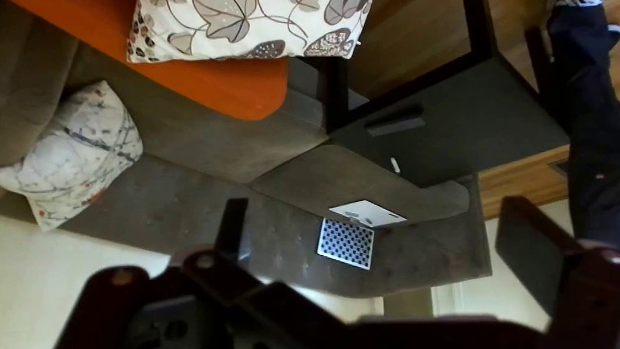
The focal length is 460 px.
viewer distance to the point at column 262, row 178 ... 75 inches
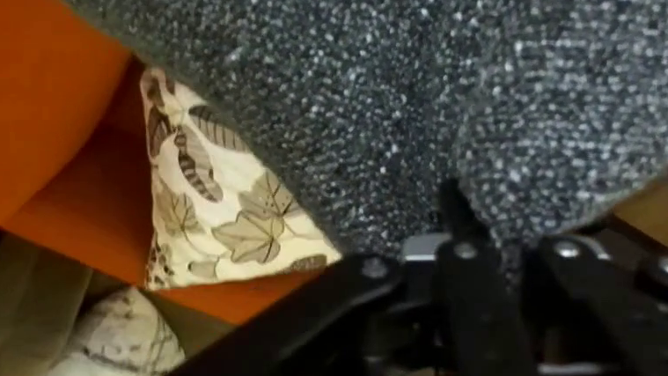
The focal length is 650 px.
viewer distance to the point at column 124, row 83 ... 40 inches
